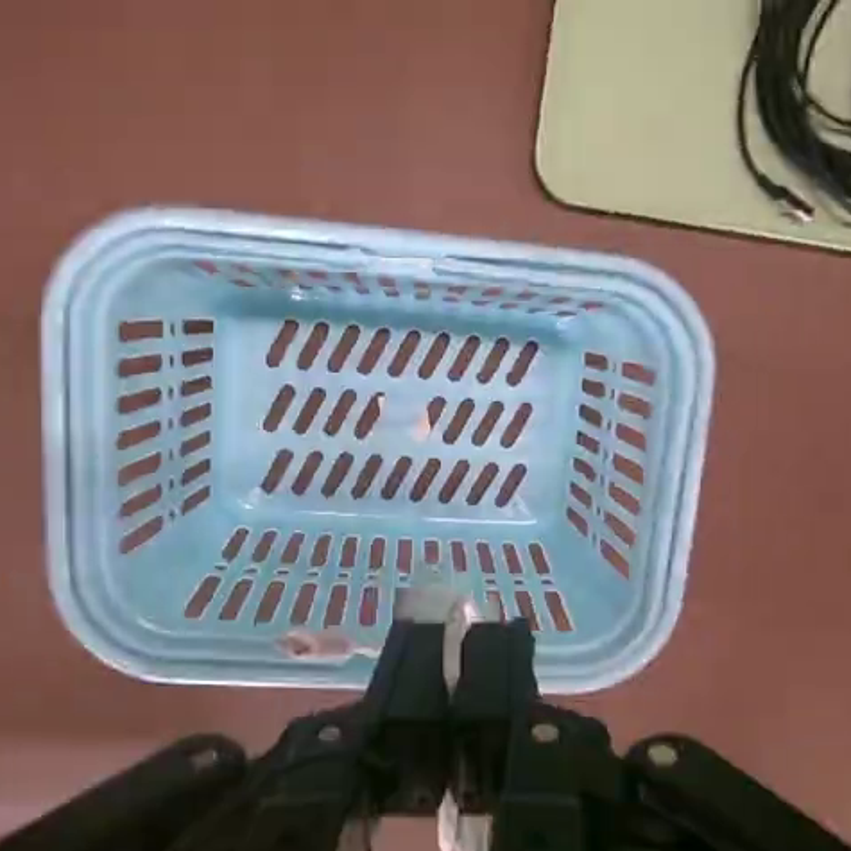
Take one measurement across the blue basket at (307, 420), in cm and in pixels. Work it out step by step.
Physical size ~ 32.3 cm
Opposite edges: (45, 440), (701, 466)
Size in pixels = sqrt((701 - 45)**2 + (466 - 440)**2) = 657 px
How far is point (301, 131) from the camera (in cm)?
47.2
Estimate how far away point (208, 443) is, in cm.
48.1
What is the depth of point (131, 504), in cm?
37.9
